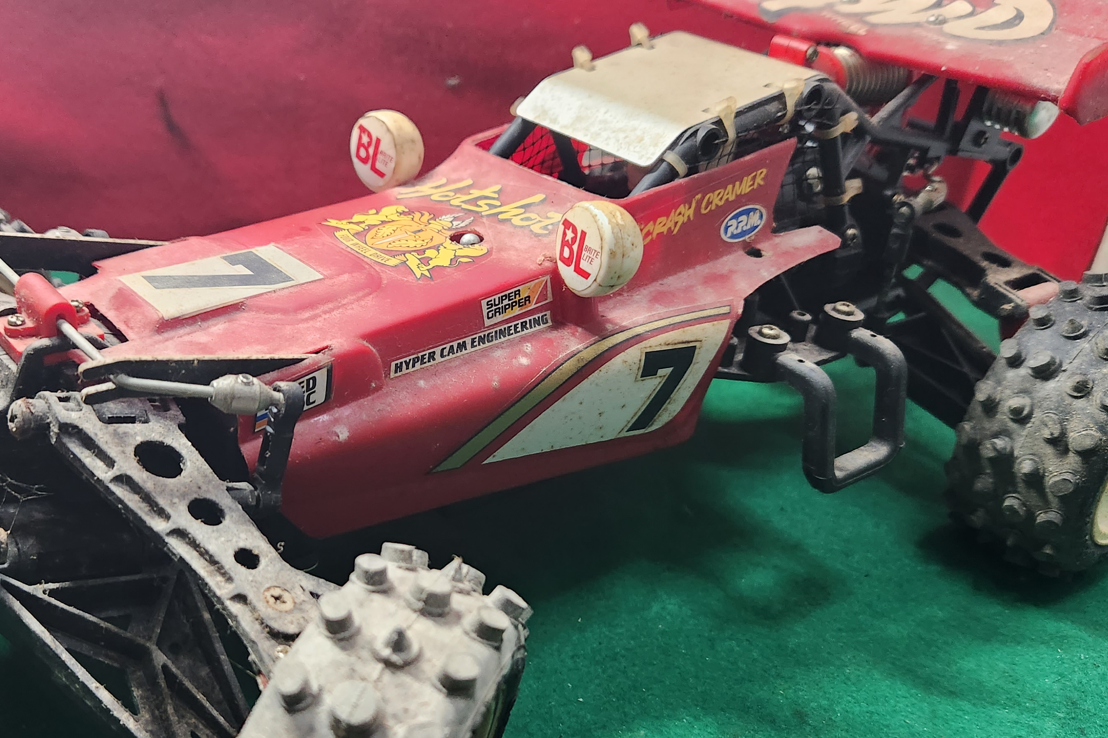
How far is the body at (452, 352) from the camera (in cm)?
27.4
